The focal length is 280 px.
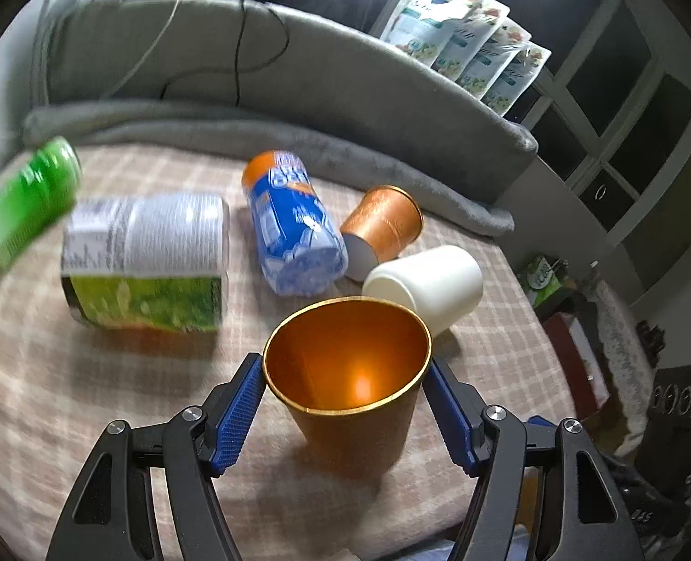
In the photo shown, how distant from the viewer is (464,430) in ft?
0.227

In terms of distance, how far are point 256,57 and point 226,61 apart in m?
0.037

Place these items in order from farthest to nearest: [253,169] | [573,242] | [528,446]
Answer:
[573,242], [253,169], [528,446]

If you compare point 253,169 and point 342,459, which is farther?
point 253,169

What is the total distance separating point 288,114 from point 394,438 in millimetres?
367

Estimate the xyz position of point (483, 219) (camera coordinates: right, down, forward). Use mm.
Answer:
(233, -103, 431)

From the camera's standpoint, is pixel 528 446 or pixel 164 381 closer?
pixel 528 446

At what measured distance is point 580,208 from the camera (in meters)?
0.530

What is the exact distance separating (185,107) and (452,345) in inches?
16.26

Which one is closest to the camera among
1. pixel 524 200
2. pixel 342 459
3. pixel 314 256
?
pixel 342 459

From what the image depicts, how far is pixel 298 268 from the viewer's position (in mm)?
191

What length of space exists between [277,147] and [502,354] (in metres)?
0.367

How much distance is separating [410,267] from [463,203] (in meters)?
0.278

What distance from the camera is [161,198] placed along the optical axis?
12.8 centimetres

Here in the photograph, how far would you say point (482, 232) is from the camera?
45.1 centimetres

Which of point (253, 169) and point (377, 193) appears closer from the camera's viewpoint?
point (253, 169)

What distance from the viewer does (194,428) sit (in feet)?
0.219

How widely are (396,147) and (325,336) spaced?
34.2cm

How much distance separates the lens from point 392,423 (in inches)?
3.96

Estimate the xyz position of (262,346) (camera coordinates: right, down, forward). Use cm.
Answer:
(-5.8, 4.6, 18.7)

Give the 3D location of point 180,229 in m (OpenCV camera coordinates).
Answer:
(-0.081, -0.025, 0.121)

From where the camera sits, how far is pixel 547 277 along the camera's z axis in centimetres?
60.7

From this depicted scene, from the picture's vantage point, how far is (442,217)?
1.428ft
